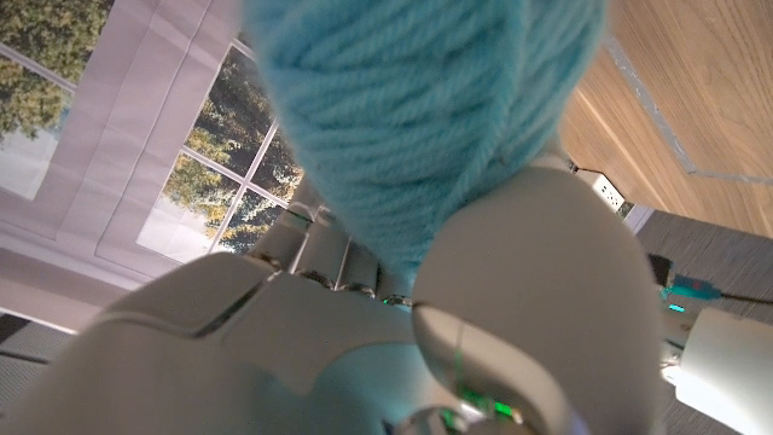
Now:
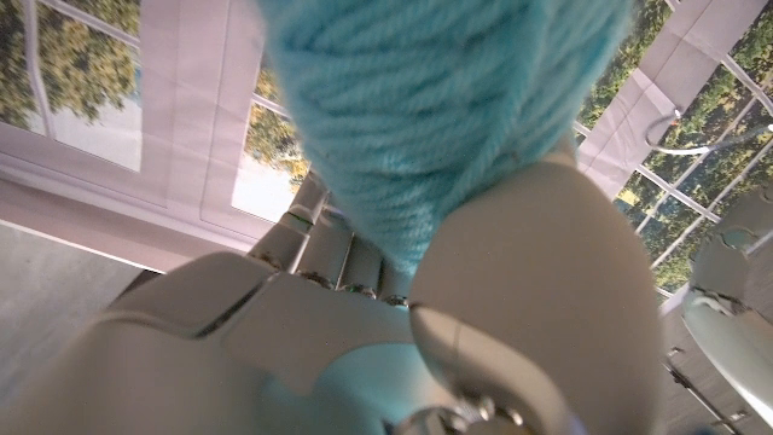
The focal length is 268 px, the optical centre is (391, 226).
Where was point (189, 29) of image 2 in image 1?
[131, 87]
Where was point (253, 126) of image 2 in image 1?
[177, 171]
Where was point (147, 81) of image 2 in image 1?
[74, 120]
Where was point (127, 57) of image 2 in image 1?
[58, 97]
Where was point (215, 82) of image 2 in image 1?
[147, 131]
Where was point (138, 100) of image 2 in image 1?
[56, 134]
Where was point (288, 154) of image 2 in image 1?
[208, 199]
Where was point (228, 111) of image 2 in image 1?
[154, 156]
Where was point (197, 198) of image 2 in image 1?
[97, 232]
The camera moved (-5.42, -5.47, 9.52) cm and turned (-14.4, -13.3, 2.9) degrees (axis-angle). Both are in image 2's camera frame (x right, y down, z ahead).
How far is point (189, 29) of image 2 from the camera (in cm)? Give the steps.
In image 1: (131, 87)
Lens distortion: small, but non-square pixels can throw off triangulation
Estimated depth ~ 38.2 cm
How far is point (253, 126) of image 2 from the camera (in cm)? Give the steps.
In image 1: (177, 171)
Lens distortion: small
With the camera's turn undone = (177, 171) rotated by (14.4, 13.3, -2.9) degrees = (249, 118)
Shift in y = 118 - 126 = -8 px, too small to triangulate
Estimated depth ~ 45.3 cm
